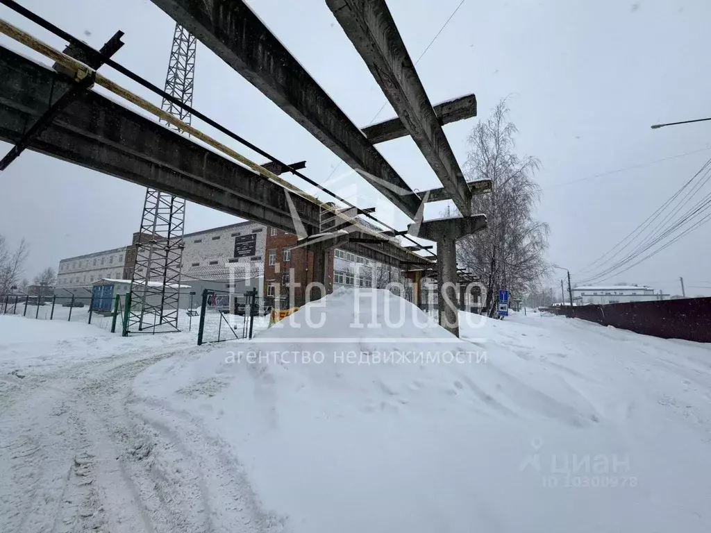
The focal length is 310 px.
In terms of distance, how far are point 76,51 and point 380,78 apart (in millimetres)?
3429

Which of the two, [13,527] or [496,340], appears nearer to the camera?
[13,527]

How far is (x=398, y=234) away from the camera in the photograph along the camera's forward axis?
34.6ft

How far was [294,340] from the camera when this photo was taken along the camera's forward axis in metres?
6.05

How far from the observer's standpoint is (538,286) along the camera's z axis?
73.3 ft

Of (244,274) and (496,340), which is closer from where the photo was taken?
(496,340)

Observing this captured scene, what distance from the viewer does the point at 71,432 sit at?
4.07 metres

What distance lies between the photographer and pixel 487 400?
13.6 feet

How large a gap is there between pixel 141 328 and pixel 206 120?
14.4m

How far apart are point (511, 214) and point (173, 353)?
18.0m

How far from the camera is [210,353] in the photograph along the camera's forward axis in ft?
22.4

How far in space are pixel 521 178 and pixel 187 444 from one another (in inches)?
796

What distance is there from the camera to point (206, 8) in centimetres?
274

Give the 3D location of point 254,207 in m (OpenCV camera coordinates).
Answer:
(-2.59, -1.50, 7.84)

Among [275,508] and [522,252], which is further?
[522,252]

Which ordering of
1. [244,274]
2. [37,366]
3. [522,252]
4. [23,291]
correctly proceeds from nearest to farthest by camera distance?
[37,366] → [522,252] → [244,274] → [23,291]

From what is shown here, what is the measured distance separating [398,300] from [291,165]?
3.81 metres

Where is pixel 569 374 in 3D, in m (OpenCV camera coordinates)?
(3.68, 1.86, 5.27)

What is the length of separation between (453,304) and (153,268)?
56.9 ft

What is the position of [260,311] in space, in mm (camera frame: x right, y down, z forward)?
(-8669, 4130, 27797)

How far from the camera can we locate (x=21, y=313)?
22547 mm

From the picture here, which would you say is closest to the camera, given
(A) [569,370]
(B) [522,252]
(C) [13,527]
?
(C) [13,527]

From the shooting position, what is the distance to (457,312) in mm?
8695
